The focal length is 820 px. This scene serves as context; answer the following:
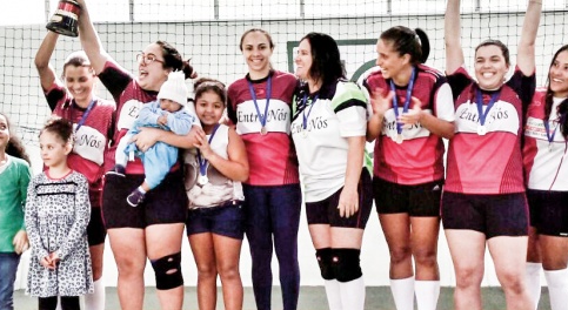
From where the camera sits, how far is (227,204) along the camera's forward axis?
349 cm

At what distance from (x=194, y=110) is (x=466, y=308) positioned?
1403mm

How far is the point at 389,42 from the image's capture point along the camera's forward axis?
342cm

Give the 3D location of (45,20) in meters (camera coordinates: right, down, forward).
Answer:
(-2.22, -1.25, 7.47)

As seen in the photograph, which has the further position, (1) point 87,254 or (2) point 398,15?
(2) point 398,15

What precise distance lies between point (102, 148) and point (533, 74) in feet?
6.26

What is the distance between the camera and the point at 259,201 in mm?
3505

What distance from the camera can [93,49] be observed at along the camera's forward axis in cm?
362

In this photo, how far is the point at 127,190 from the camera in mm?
3448

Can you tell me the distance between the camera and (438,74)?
352 cm

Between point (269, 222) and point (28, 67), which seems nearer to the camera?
point (269, 222)

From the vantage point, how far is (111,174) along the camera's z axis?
11.3 ft

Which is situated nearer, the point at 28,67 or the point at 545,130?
the point at 545,130

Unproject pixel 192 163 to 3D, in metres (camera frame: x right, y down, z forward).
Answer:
(-0.40, 0.04, 3.57)

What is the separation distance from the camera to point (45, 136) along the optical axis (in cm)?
342

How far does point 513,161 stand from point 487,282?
452 centimetres

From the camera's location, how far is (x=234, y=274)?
3499 millimetres

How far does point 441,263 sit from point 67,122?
16.1 ft

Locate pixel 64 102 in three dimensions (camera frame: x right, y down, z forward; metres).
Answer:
(-1.03, -0.25, 3.77)

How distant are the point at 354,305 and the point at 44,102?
5.10m

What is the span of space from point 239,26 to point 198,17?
39cm
